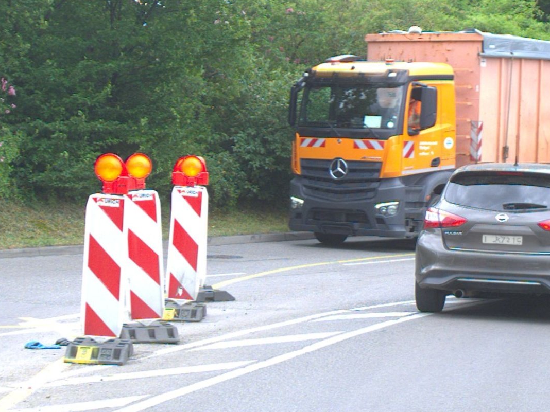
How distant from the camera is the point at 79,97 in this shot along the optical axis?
98.7ft

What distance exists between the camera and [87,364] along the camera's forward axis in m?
12.3

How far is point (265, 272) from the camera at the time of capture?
22.9 metres

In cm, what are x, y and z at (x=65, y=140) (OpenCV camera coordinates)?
(-355, -111, 2983)

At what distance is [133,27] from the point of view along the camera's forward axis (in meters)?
30.3

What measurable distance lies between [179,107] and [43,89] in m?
3.03

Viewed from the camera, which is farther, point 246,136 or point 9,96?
point 246,136

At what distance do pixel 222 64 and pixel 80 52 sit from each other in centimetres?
663

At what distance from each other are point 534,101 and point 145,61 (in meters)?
7.16

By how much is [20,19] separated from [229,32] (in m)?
5.51

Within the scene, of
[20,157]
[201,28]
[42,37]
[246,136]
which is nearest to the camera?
[20,157]

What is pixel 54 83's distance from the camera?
29.9 meters

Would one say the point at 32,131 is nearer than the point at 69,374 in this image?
No

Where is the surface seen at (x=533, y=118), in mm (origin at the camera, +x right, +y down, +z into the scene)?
(4724, -1596, 32466)

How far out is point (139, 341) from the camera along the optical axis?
1293 centimetres

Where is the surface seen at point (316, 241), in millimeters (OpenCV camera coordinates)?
(740, 622, 31281)

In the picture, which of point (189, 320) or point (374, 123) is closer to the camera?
point (189, 320)

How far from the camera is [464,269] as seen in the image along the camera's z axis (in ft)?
53.6

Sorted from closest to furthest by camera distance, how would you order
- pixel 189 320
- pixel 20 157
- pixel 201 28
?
pixel 189 320 < pixel 20 157 < pixel 201 28

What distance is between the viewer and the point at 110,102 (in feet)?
101

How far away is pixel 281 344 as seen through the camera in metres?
13.9

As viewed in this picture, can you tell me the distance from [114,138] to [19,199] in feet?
9.18

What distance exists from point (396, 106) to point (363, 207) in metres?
2.56
